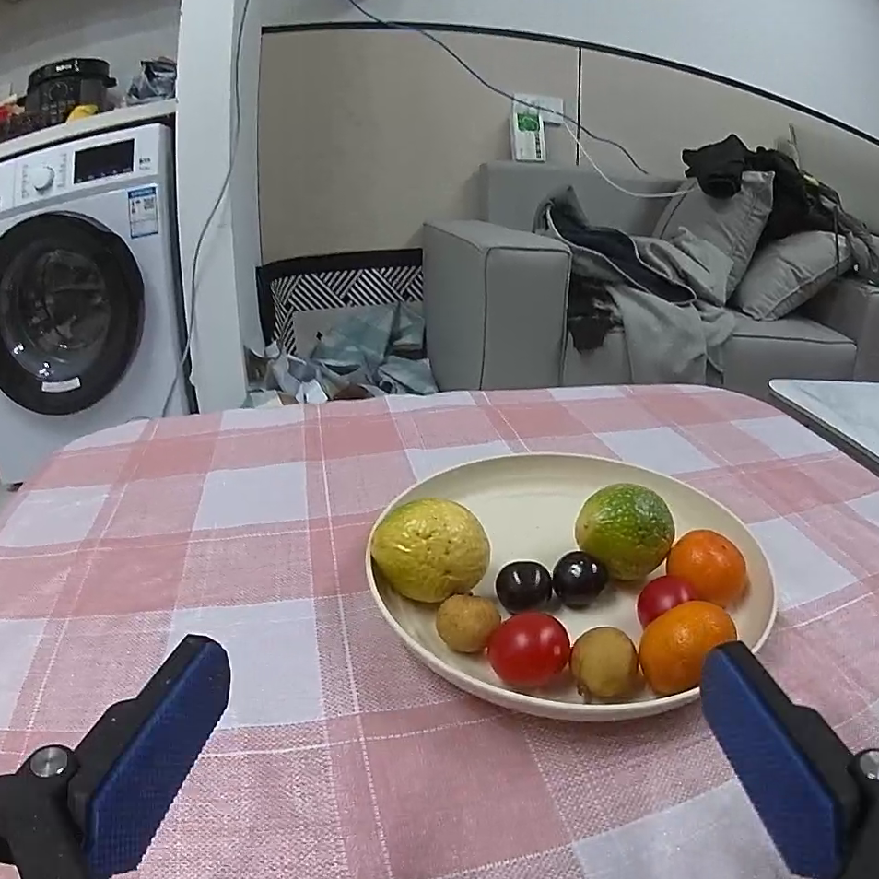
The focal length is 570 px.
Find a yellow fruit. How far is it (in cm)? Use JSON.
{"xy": [430, 545], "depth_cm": 23.4}
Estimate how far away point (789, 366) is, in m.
1.286
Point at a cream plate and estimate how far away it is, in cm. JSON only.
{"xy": [527, 500], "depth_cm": 33.3}
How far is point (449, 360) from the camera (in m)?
1.440
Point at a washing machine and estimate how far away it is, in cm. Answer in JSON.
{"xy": [62, 234], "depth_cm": 91.8}
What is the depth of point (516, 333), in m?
1.115
